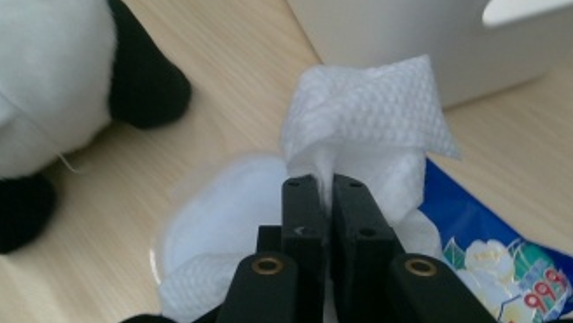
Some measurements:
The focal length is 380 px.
- the wet wipe seen at (367, 98) distance from lens: 12.3 centimeters
- the spot at (261, 171) distance from lens: 19.2 centimeters
- the spot at (243, 56) distance from lens: 29.5 centimeters
- the spot at (67, 164) distance from lens: 24.4 centimeters
- the spot at (257, 61) distance from lens: 29.2 centimeters
- the spot at (369, 37) distance from lens: 20.5 centimeters
